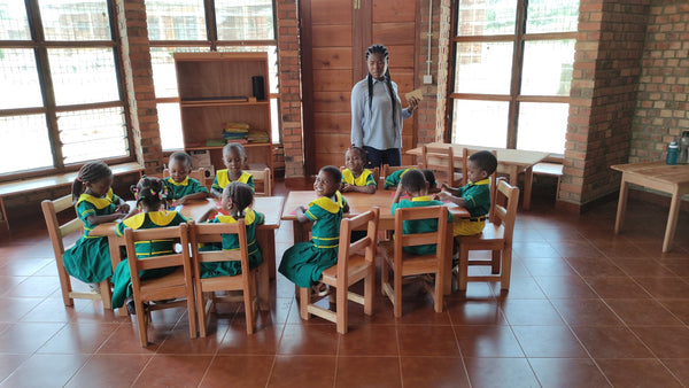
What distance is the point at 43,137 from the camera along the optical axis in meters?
5.91

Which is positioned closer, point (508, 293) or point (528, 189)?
point (508, 293)

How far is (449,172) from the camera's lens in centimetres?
527

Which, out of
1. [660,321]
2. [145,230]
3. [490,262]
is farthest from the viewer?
[490,262]

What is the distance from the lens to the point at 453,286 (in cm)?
395

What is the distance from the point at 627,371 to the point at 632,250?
208 centimetres

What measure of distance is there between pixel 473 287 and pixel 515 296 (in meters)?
0.31

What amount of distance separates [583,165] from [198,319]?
440cm

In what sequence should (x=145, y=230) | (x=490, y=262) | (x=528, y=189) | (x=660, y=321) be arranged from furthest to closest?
(x=528, y=189) → (x=490, y=262) → (x=660, y=321) → (x=145, y=230)

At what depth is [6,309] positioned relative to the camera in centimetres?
367

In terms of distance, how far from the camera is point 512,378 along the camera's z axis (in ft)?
9.28

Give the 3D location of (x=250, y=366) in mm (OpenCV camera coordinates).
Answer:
(-547, 1011, 2951)

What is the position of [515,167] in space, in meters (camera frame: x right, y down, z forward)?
(1.84, -0.29, 5.46)

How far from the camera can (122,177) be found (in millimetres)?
6332

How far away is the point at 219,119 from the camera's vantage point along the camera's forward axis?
652 centimetres

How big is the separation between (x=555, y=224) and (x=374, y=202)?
2.57 m

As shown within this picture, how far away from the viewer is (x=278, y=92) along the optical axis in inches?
283

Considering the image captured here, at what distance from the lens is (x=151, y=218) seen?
3.11 metres

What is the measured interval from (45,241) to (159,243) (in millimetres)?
2519

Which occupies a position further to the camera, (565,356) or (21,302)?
(21,302)

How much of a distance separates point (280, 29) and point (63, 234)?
416 cm

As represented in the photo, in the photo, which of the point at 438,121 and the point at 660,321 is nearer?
the point at 660,321

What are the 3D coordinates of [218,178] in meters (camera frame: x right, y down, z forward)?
(-1.03, -0.13, 4.14)
